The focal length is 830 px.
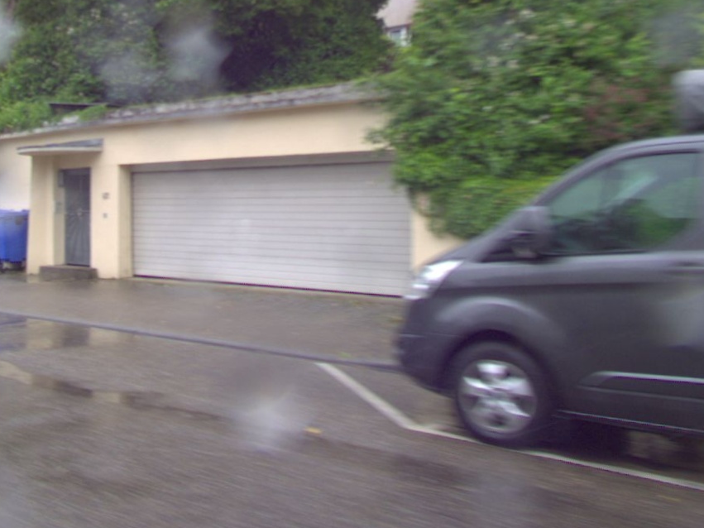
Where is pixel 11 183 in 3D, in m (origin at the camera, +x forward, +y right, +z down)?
(17.71, -7.68, -1.75)

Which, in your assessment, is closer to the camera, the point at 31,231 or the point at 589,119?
the point at 589,119

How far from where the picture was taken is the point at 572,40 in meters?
10.6

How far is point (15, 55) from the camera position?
73.5 ft

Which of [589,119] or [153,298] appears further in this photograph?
[153,298]

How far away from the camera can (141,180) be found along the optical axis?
50.9 ft

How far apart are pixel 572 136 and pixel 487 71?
4.36 feet

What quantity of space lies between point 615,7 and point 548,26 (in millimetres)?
872

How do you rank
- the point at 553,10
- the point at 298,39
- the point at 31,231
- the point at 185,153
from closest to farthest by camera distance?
the point at 553,10 → the point at 185,153 → the point at 31,231 → the point at 298,39

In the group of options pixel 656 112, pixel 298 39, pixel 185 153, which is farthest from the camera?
pixel 298 39

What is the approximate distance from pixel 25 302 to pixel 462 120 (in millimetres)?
8651

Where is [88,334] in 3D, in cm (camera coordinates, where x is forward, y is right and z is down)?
(1094, -357, 96)

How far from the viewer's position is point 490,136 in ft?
32.9

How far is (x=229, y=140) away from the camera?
1378 centimetres

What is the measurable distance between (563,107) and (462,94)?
3.87ft

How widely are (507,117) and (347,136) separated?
3.16 metres

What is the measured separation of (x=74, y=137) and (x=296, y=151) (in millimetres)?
5284

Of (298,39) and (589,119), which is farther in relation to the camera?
(298,39)

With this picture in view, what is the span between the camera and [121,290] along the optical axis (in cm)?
1556

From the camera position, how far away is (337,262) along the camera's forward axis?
13284 millimetres

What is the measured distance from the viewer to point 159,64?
18.6 meters

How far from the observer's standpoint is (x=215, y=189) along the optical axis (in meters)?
14.6

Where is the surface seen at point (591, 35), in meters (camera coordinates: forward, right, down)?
(10.09, 2.74, -2.60)
